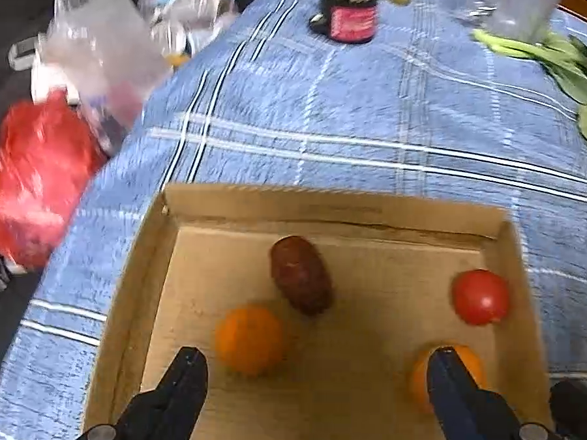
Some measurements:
To get the tomato seen at [479, 297] more centred, should the arm rotate the camera a bit left?
Answer:
No
Which direction, left or right, is a sideways-moving arm going if it passes over the orange seen at [249, 339] before the tomato seen at [479, 297]?
Answer:
Right
With the camera held level facing north, which way from centre lies the cardboard tray seen at [182, 265], west or east?
Answer:
West
